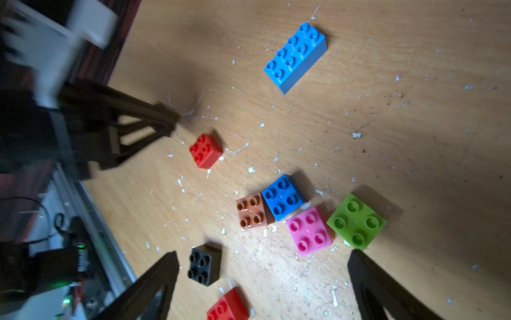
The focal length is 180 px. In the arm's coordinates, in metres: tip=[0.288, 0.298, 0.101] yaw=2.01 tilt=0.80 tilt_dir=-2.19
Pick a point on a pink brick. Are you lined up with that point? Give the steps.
Pink brick: pixel (309, 230)
Spot straight below the gripper: (297, 236)
Gap right in the image ≈ 0.010 m
Gap up in the image ≈ 0.005 m
Image right, in the arm's axes = (cos(yaw), sin(yaw)) = (cos(2.01), sin(2.01)) = (-0.425, 0.905)
Image up, in the arm's axes = (-sin(yaw), cos(yaw)) = (-0.905, -0.425)
Move = gap right × image right + gap up × image up = 0.010 × (-0.425, 0.905) + 0.005 × (-0.905, -0.425) = (-0.009, 0.007) m
New position = tip + move = (0.288, 0.298) + (-0.009, 0.007) = (0.279, 0.305) m
Distance to move = √((-0.009)² + 0.007²) = 0.011 m
Lined up (within 0.02 m)? 0.011 < 0.02, so yes
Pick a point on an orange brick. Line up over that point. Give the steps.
Orange brick: pixel (253, 211)
Spot straight below the gripper: (297, 236)
Gap right in the image ≈ -0.046 m
Gap up in the image ≈ 0.018 m
Image right, in the arm's axes = (cos(yaw), sin(yaw)) = (cos(2.01), sin(2.01)) = (-0.425, 0.905)
Image up, in the arm's axes = (-sin(yaw), cos(yaw)) = (-0.905, -0.425)
Move = gap right × image right + gap up × image up = -0.046 × (-0.425, 0.905) + 0.018 × (-0.905, -0.425) = (0.003, -0.049) m
New position = tip + move = (0.288, 0.298) + (0.003, -0.049) = (0.291, 0.249) m
Distance to move = √(0.003² + (-0.049)²) = 0.049 m
Lined up already (within 0.02 m)? 0.049 ≥ 0.02, so no
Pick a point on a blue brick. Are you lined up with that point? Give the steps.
Blue brick: pixel (283, 196)
Spot straight below the gripper: (297, 236)
Gap right in the image ≈ -0.012 m
Gap up in the image ≈ 0.032 m
Image right, in the arm's axes = (cos(yaw), sin(yaw)) = (cos(2.01), sin(2.01)) = (-0.425, 0.905)
Image up, in the arm's axes = (-sin(yaw), cos(yaw)) = (-0.905, -0.425)
Move = gap right × image right + gap up × image up = -0.012 × (-0.425, 0.905) + 0.032 × (-0.905, -0.425) = (-0.024, -0.024) m
New position = tip + move = (0.288, 0.298) + (-0.024, -0.024) = (0.264, 0.274) m
Distance to move = √((-0.024)² + (-0.024)²) = 0.034 m
Lined up (within 0.02 m)? 0.034 ≥ 0.02, so no
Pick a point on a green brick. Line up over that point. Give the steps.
Green brick: pixel (356, 221)
Spot straight below the gripper: (297, 236)
Gap right in the image ≈ 0.048 m
Gap up in the image ≈ 0.015 m
Image right, in the arm's axes = (cos(yaw), sin(yaw)) = (cos(2.01), sin(2.01)) = (-0.425, 0.905)
Image up, in the arm's axes = (-sin(yaw), cos(yaw)) = (-0.905, -0.425)
Move = gap right × image right + gap up × image up = 0.048 × (-0.425, 0.905) + 0.015 × (-0.905, -0.425) = (-0.034, 0.037) m
New position = tip + move = (0.288, 0.298) + (-0.034, 0.037) = (0.254, 0.335) m
Distance to move = √((-0.034)² + 0.037²) = 0.050 m
Lined up already (within 0.02 m)? 0.050 ≥ 0.02, so no
